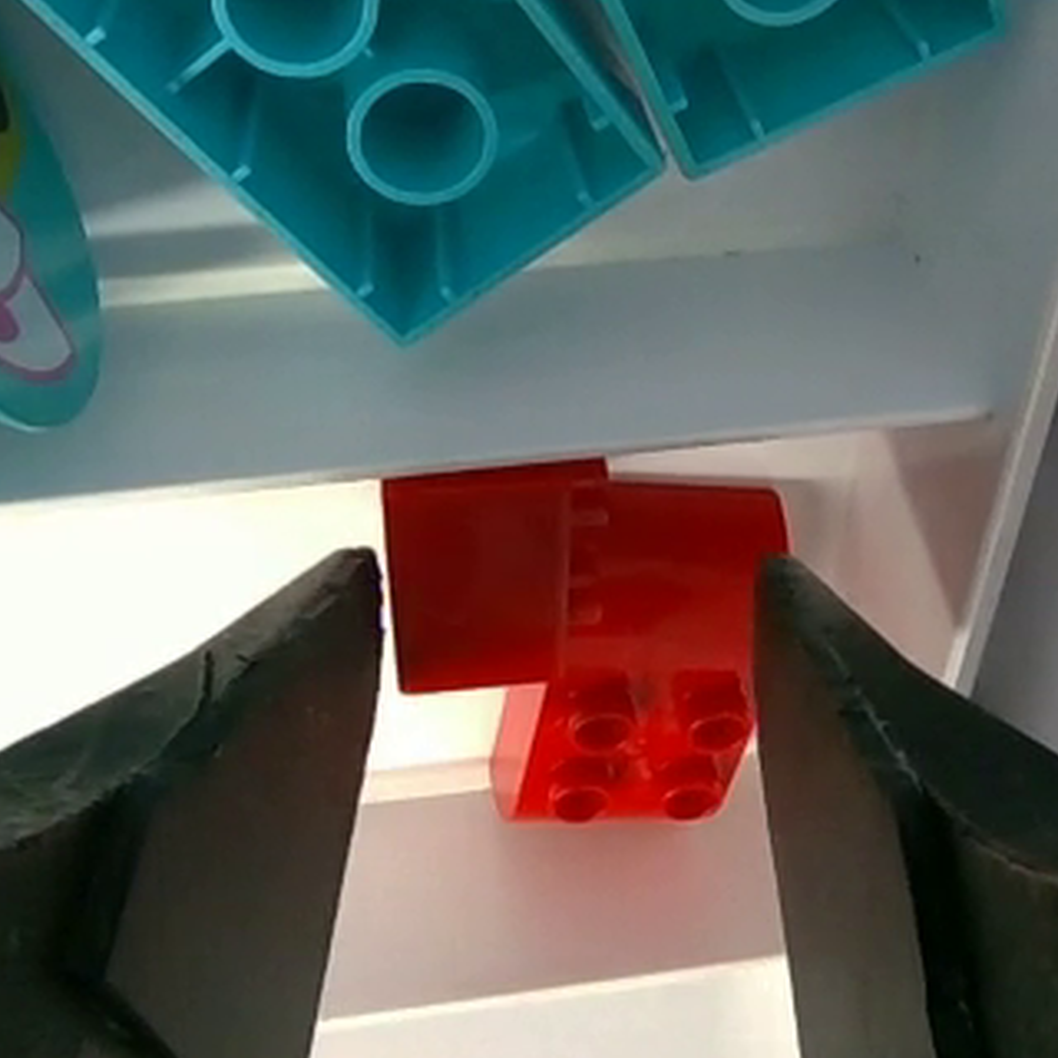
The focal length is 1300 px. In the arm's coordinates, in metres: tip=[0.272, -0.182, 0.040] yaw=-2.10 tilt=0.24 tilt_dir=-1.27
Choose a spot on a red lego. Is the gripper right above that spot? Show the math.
Red lego: pixel (633, 626)
Where the gripper would land: (561, 580)
Offset right in the image ≈ 0.009 m
Offset up in the image ≈ -0.018 m
Image right, in the arm's axes = (cos(yaw), sin(yaw)) = (cos(-2.10), sin(-2.10)) = (-0.505, -0.863)
Image up, in the arm's axes = (-sin(yaw), cos(yaw)) = (0.863, -0.505)
Move = offset right × image right + offset up × image up = 0.009 × (-0.505, -0.863) + (-0.018) × (0.863, -0.505) = (-0.020, 0.001) m
Goal = tip + move = (0.272, -0.182) + (-0.020, 0.001) = (0.252, -0.181) m
Length of the move = √((-0.020)² + 0.001²) = 0.02002 m
Lined up (within 0.02 m)? 0.02002 ≥ 0.02, so no
